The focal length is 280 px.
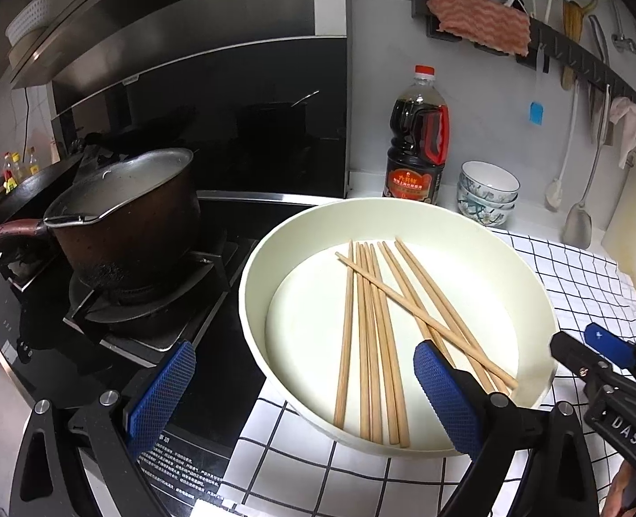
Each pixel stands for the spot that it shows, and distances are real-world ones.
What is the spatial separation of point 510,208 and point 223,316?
0.47 m

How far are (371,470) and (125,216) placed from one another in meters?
0.28

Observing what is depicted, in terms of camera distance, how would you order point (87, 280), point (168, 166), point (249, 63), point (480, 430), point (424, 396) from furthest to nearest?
1. point (249, 63)
2. point (168, 166)
3. point (87, 280)
4. point (424, 396)
5. point (480, 430)

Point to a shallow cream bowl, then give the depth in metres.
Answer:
(394, 205), 0.329 metres

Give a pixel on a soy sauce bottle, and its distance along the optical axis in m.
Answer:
[416, 154], 0.393 m

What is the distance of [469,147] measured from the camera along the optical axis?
0.45m

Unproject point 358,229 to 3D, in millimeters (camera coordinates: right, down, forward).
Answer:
(51, -37, 340)

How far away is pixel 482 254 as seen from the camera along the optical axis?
28.9 centimetres

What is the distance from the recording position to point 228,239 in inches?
15.62

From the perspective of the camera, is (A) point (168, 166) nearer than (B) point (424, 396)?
No

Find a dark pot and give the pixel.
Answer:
[126, 225]

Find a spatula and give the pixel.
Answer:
[577,229]

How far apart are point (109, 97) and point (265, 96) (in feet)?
1.35

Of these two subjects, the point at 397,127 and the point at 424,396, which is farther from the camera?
the point at 397,127

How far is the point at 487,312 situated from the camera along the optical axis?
0.846ft

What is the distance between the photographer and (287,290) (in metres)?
0.28

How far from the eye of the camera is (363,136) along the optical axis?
48.8cm

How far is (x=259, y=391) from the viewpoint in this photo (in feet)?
0.70

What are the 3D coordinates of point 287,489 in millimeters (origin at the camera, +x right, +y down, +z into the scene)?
(-18, 156, 135)

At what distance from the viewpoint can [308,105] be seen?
1.295ft

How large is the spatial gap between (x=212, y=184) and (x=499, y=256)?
520 mm
